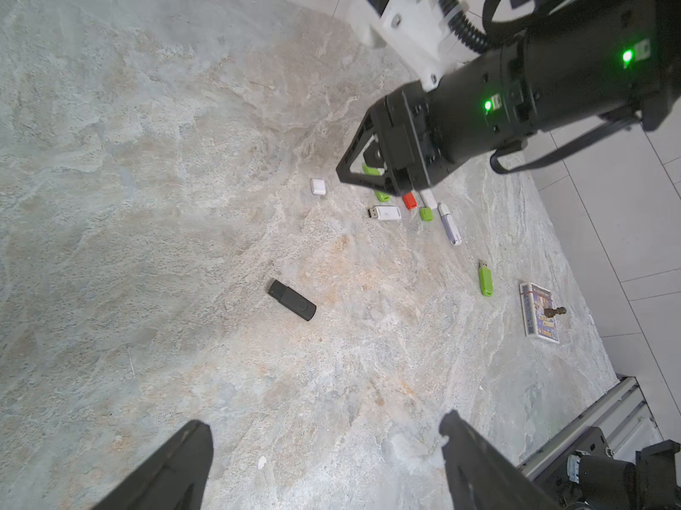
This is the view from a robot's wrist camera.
How far away from the viewer does the black swivel usb drive at [293, 299] sit in m? Roughly is fine. Leave out the unit. 0.29
Say the depth of the point at [145, 40]. [m] Roughly is fine. Leave out the unit. 0.31
Work out how much farther the white usb drive at [386, 213] lies from the camera than the point at [164, 395] does. [m] Roughly is fine. Leave out the unit. 0.18
Please estimate how far the loose white cap at [318, 187] lies from the black swivel usb drive at [293, 299]. [m] Roughly is fine. Leave out the unit. 0.14
Is the loose white cap at [318, 187] more remote from the camera than the point at [359, 410]? Reply YES or NO. YES.
Estimate the distance from the camera to the point at [655, 82]. [m] Roughly is fine. Leave out the unit. 0.15
between the point at [568, 234] and the point at [119, 407] which is further from camera point at [568, 234]
